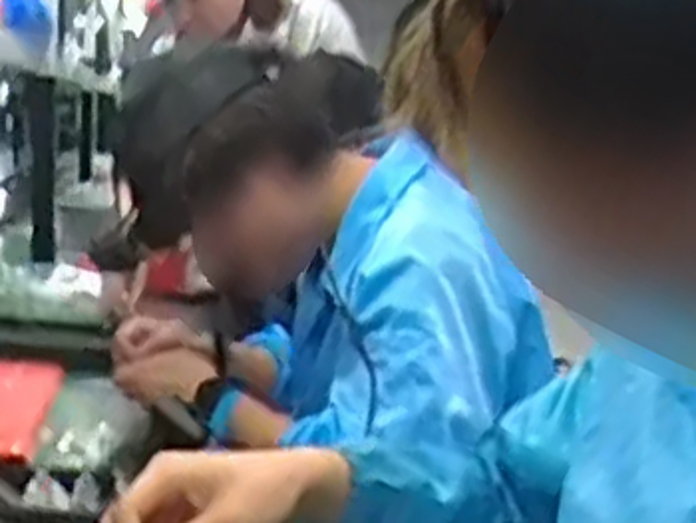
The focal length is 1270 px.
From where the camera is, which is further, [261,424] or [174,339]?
[174,339]

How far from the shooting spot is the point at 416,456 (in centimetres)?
96.4

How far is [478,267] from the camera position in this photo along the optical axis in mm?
1262

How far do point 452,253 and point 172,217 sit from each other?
30.0cm

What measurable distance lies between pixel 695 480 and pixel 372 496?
271mm

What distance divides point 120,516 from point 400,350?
492 mm

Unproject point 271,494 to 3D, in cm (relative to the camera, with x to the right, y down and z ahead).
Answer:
(-4.7, 14.3, 77.4)

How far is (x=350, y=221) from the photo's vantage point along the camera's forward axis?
1.249 metres

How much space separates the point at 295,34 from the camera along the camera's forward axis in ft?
7.512

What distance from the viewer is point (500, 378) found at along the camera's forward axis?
4.161ft

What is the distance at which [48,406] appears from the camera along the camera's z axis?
5.074ft

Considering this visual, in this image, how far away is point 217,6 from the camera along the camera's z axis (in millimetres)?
2056

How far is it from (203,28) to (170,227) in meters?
0.804

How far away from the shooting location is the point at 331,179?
1.309 m

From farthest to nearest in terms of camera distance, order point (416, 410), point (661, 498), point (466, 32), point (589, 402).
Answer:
point (416, 410) → point (589, 402) → point (661, 498) → point (466, 32)

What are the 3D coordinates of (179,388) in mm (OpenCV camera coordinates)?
(-181, 137, 1354)

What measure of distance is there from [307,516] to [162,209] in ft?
1.773

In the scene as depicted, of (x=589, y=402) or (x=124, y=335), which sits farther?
(x=124, y=335)

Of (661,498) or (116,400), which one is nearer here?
(661,498)

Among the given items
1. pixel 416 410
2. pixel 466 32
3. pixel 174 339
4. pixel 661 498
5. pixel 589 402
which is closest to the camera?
pixel 466 32

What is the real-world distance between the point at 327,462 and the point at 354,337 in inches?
15.56

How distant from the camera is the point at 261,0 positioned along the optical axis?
82.00 inches

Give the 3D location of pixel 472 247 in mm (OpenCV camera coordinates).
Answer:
(120, -13, 1246)
